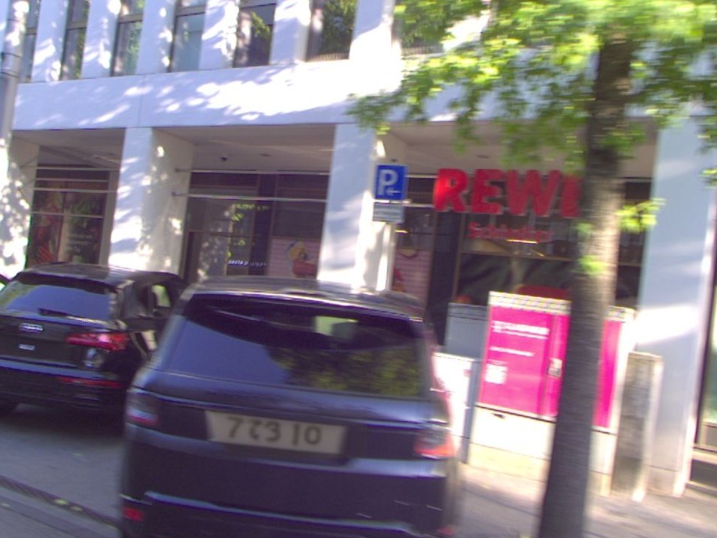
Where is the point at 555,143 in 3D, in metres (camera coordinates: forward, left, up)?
(6.04, -1.55, 0.96)

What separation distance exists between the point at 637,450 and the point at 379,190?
398cm

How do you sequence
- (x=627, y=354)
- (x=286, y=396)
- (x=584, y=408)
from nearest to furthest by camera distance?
(x=286, y=396), (x=584, y=408), (x=627, y=354)

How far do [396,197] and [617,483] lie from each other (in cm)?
388

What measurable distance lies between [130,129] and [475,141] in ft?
25.4

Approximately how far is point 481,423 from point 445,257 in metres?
5.40

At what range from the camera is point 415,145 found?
10.6 m

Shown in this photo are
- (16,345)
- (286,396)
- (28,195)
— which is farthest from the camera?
(28,195)

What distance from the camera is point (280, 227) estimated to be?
49.1ft

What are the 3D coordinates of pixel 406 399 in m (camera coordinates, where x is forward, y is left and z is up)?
(3.61, -0.23, -0.61)

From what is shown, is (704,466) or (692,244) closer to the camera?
(692,244)

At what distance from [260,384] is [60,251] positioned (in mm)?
15800

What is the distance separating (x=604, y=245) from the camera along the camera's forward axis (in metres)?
4.87

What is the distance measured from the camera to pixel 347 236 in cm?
971

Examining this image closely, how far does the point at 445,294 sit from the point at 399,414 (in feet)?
31.3

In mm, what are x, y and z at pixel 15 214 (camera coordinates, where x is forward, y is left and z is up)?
(14093, 6724, 1035)

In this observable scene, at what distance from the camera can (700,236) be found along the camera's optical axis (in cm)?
782

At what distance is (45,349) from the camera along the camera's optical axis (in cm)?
672

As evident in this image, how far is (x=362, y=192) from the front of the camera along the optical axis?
9.63 meters

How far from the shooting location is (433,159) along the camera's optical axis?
11868 millimetres

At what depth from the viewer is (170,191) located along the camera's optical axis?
1211 centimetres

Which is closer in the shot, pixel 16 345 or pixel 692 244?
pixel 16 345
